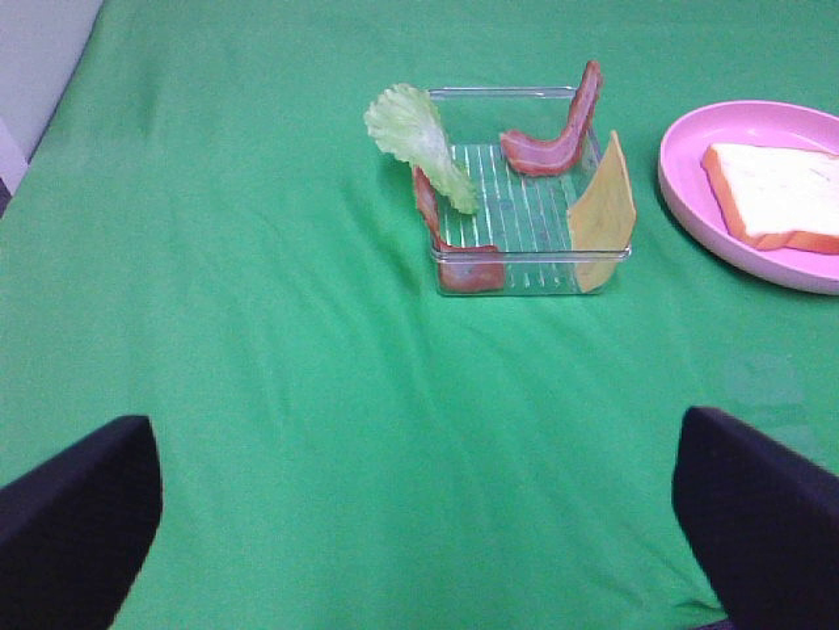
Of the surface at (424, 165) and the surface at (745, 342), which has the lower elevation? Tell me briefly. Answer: The surface at (745, 342) is lower.
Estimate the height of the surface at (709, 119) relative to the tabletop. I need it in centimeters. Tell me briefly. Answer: It's 2.0 centimetres up.
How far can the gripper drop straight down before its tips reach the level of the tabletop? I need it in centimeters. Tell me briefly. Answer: The tips are 24.5 centimetres up.
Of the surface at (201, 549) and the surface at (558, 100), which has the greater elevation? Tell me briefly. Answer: The surface at (558, 100) is higher.
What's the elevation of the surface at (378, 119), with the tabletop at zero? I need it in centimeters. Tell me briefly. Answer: Its height is 6.4 centimetres.
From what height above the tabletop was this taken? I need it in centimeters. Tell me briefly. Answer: It's 35.8 centimetres up.
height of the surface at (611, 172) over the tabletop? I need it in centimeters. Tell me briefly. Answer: Its height is 5.9 centimetres.
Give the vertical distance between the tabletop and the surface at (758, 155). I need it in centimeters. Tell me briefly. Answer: It's 2.8 centimetres up.
